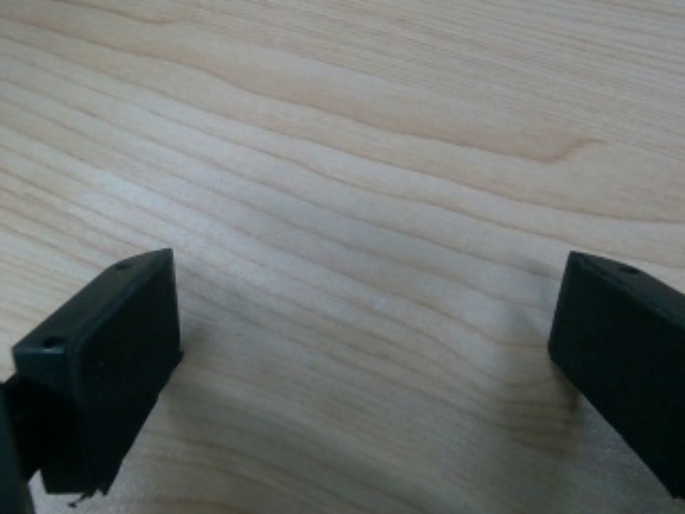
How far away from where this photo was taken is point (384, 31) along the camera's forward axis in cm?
15.0

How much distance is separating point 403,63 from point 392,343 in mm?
88

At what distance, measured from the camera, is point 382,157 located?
0.13 m

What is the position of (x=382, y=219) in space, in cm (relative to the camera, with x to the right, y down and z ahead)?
(1.0, -0.9, 11.8)

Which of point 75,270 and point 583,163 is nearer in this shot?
point 75,270

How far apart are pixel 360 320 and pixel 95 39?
0.408ft

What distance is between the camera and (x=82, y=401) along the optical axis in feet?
0.19

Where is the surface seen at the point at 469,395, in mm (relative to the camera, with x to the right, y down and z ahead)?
(27, 29, 99)

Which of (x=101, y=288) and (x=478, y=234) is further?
(x=478, y=234)

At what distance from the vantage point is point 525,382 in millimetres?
101

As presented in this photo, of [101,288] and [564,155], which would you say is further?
[564,155]

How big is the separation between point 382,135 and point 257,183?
0.122 feet

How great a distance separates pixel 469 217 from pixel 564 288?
0.04 metres

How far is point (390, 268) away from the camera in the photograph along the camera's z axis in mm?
112

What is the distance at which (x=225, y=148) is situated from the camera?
126 millimetres

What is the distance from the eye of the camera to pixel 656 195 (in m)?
0.12

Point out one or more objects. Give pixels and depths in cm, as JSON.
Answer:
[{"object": "table", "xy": [379, 140], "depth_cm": 12.9}]

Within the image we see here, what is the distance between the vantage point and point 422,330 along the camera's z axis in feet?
0.34
